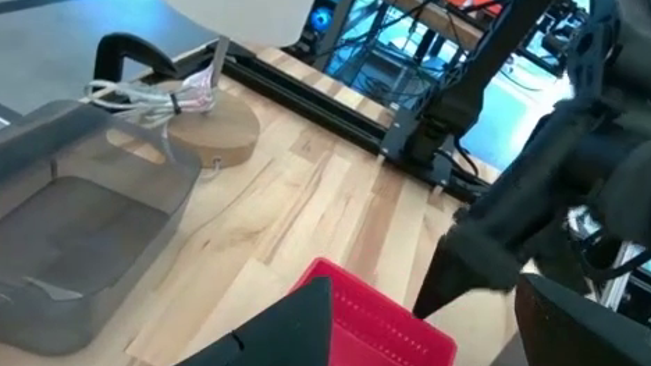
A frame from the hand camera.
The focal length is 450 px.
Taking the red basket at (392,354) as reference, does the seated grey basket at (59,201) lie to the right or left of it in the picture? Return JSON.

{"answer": "left"}

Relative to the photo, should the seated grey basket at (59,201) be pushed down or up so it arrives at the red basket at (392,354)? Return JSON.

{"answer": "down"}

